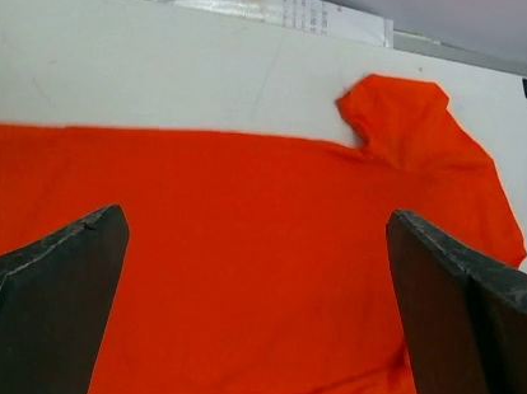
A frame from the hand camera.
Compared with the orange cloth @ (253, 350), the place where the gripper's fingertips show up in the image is higher.
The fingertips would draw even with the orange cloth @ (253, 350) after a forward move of 8.0 centimeters.
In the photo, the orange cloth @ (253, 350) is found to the left of the gripper.
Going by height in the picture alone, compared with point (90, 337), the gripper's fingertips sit higher.
